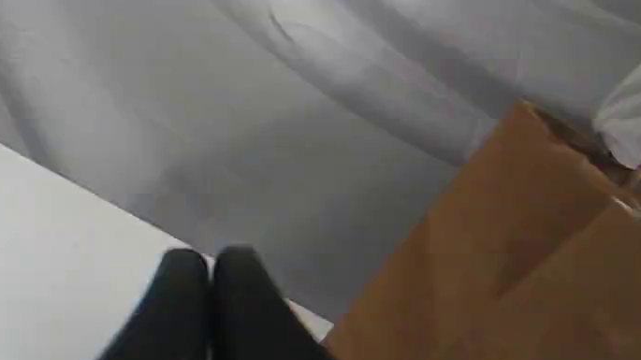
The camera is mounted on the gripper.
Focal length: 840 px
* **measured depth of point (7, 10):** 652 mm.
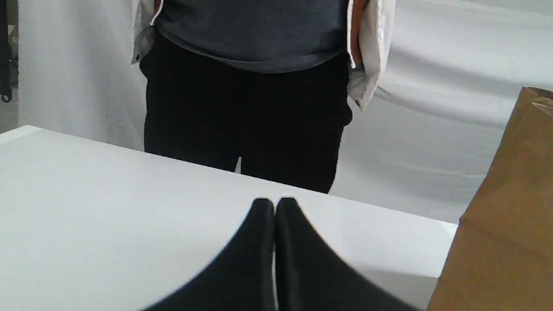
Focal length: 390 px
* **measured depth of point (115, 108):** 1066 mm.
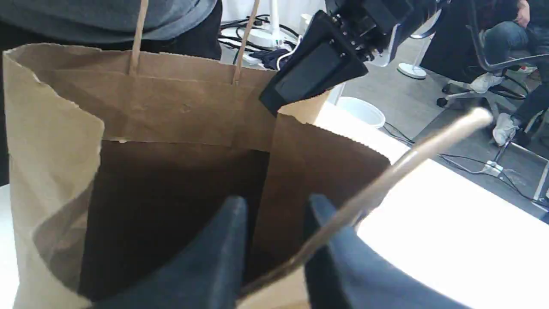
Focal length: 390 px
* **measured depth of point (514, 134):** 2972 mm.
